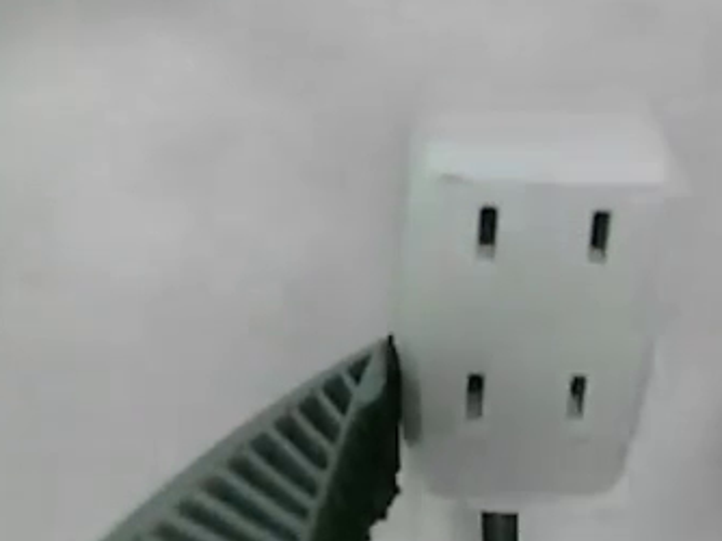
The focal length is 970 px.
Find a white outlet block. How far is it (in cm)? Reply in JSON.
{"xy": [530, 308], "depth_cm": 11.3}
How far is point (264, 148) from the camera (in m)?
0.123
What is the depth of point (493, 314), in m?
0.114
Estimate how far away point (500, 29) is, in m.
0.116
